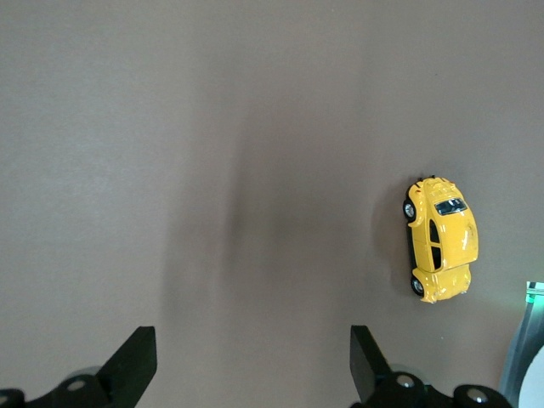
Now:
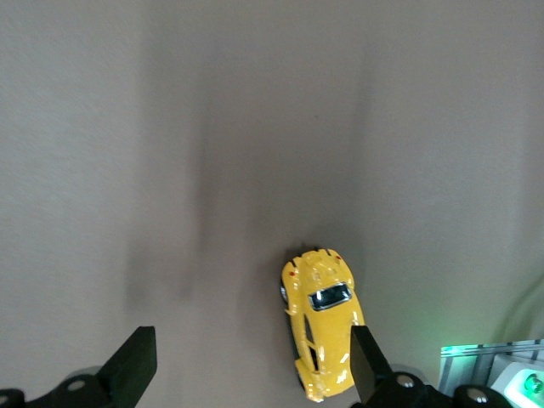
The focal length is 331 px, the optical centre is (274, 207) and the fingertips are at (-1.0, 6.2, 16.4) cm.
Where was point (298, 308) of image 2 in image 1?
[424, 216]
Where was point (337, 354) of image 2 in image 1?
[457, 251]
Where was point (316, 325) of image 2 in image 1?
[442, 226]
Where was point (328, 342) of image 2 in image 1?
[451, 240]
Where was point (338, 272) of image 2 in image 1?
[454, 191]
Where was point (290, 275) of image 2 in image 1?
[416, 192]
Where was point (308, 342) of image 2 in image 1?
[433, 244]
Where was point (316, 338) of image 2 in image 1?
[441, 236]
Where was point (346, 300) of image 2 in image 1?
[463, 209]
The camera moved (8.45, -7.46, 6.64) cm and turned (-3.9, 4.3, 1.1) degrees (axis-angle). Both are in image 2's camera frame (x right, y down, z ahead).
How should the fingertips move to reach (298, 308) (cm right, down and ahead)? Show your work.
In image 1: (424, 216)
Lens distortion: small
With the camera's turn undone = (424, 216) rotated by (3.9, -4.3, -1.1) degrees = (395, 191)
Parallax in y = 191 − 308 = -117 px
Pixels from centre = 191 − 207 = -16 px
Depth = (focal length × move down − pixels from centre × move ahead) ÷ parallax = (331 × (-7.46) − (-16) × 6.64) ÷ (-117) = (-2469.26 − (-106.24)) ÷ (-117) = -2363.02 ÷ (-117) = 20.2 cm
Right of the camera = (x − centre x) × depth ÷ focal length = (298 − 274) × 20.2 ÷ 331 = 1.5 cm
Down from the camera = (y − centre y) × depth ÷ focal length = (308 − 207) × 20.2 ÷ 331 = 6.2 cm
From the fingertips = (right, down, depth) − fingertips = (1.5, 6.2, 20.2) − (-1.0, 6.2, 16.4) = (2.5, 0.0, 3.8) cm
Would closing now pinch that exact spot? no
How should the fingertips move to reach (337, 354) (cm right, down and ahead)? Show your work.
In image 1: (457, 251)
Lens distortion: small
With the camera's turn undone = (457, 251) rotated by (3.9, -4.3, -1.1) degrees = (425, 224)
Parallax in y = 224 − 354 = -130 px
Pixels from centre = 224 − 207 = 17 px
Depth = (focal length × move down − pixels from centre × move ahead) ÷ parallax = (331 × (-7.46) − 17 × 6.64) ÷ (-130) = (-2469.26 − 112.88) ÷ (-130) = -2582.14 ÷ (-130) = 19.9 cm
Right of the camera = (x − centre x) × depth ÷ focal length = (337 − 274) × 19.9 ÷ 331 = 3.8 cm
Down from the camera = (y − centre y) × depth ÷ focal length = (354 − 207) × 19.9 ÷ 331 = 8.8 cm
From the fingertips = (right, down, depth) − fingertips = (3.8, 8.8, 19.9) − (-1.0, 6.2, 16.4) = (4.8, 2.6, 3.5) cm
Would closing now pinch that exact spot? no
